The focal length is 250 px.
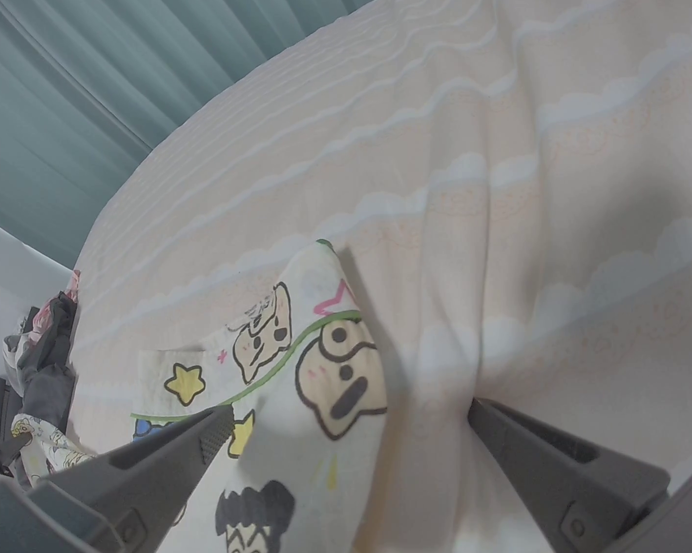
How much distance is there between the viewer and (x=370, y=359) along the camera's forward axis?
0.244 ft

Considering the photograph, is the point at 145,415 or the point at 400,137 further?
the point at 400,137

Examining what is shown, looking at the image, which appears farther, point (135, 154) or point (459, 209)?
point (135, 154)

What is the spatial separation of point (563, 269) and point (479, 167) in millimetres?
60

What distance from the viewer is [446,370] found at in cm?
7.5

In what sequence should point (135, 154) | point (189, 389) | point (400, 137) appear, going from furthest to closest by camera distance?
point (135, 154) > point (400, 137) > point (189, 389)

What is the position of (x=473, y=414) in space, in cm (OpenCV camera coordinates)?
(3.9, 4.2, 6.6)

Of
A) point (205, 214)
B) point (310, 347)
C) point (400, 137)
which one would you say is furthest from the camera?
point (205, 214)

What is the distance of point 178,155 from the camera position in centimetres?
47.1

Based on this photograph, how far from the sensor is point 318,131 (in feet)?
0.655

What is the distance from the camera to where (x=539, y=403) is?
0.061m

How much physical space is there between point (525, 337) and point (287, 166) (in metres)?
0.193

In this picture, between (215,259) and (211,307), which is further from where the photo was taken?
(215,259)

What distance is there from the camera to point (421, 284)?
3.70 inches

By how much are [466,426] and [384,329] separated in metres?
0.043

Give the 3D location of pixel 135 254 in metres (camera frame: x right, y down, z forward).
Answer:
(-0.305, -0.034, 0.299)

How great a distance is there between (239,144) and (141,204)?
1.121 ft

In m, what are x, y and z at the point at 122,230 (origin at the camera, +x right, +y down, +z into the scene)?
(-0.481, -0.101, 0.429)

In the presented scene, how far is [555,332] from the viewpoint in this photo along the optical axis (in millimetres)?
67

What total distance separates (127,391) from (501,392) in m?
0.261

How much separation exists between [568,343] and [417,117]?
5.94 inches

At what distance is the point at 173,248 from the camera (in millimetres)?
226

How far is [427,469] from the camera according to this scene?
0.205 ft
